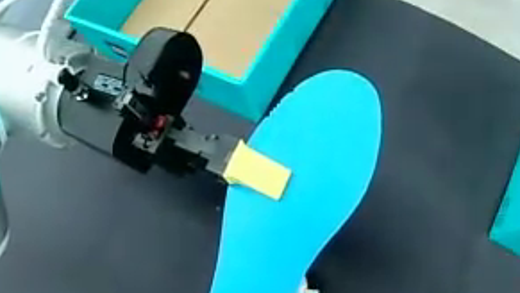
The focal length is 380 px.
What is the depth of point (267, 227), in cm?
24.3
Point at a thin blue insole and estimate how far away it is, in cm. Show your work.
Location: (324, 131)
Opposite edges: (226, 207), (316, 254)
Apparent size = √((316 − 226)² + (254 − 207)²) = 102 px
Real size ≈ 6.7 cm
Depth = focal length × real size ÷ apparent size = 380 × 6.7 ÷ 102 = 25.0 cm
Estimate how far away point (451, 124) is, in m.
0.549
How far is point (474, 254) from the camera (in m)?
0.511
